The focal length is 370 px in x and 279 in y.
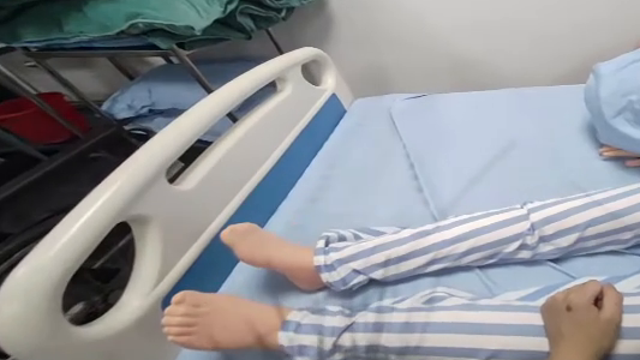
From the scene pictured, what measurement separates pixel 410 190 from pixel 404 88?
3.074ft

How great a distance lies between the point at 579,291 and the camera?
14.15 inches

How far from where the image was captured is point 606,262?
1.621 feet

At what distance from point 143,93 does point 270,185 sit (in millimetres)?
1138

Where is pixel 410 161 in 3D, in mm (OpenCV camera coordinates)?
(192, -50, 830)

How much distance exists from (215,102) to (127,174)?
19.6 cm

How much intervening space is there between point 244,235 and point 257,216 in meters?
0.175

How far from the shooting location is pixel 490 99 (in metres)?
0.952

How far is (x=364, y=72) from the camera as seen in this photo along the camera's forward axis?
5.438 feet

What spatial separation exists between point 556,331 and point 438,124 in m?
0.674

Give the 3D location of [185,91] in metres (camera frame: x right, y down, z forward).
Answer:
(-0.463, -0.454, 1.684)

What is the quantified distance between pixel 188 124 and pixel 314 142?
0.354 meters

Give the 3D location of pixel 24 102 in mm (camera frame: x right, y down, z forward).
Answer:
(-1024, -416, 1943)

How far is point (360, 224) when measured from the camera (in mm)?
738

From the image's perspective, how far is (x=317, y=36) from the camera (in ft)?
4.838

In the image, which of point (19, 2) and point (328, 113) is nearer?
point (328, 113)

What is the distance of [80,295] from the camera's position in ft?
4.900

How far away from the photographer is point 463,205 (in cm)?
68.6

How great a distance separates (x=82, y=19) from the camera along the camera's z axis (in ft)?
4.115
